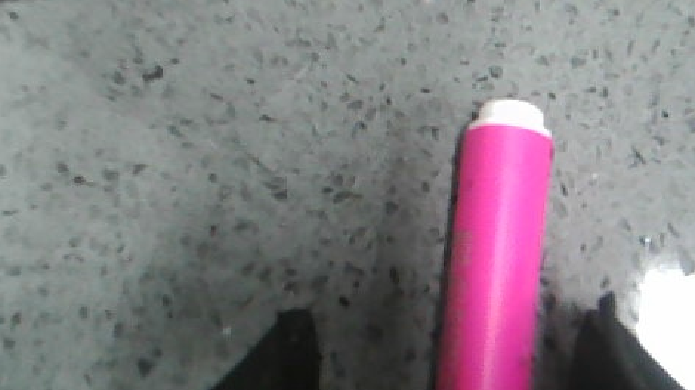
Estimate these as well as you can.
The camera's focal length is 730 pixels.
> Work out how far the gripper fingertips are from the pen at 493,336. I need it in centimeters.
0.9
